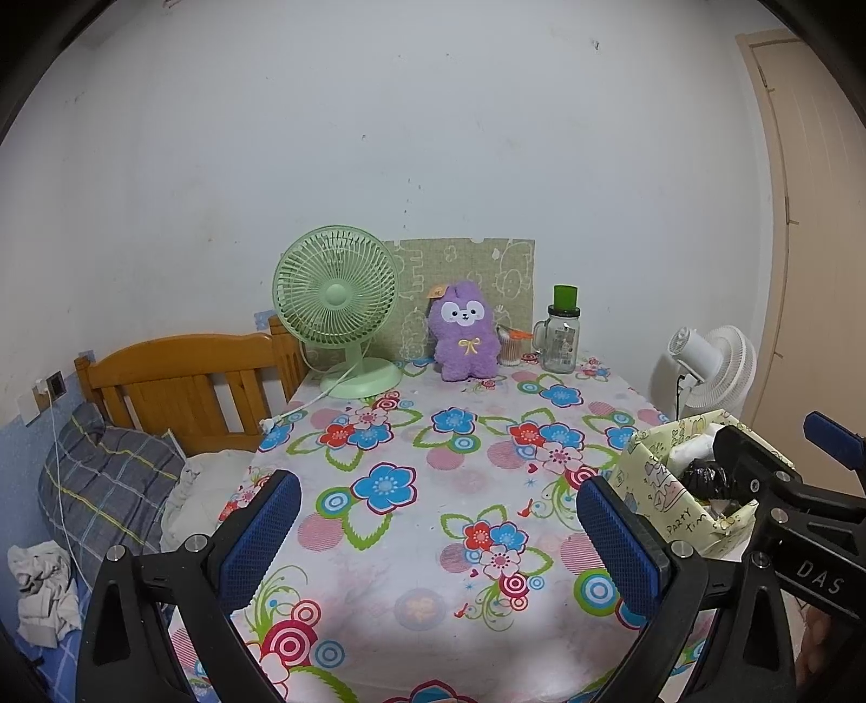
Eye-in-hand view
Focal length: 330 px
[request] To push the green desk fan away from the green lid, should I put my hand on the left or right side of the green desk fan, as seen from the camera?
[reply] right
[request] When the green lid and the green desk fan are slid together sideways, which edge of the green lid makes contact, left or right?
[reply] left
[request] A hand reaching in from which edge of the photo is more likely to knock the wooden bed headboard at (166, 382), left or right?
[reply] left
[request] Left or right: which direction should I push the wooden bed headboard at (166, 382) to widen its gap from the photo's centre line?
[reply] left
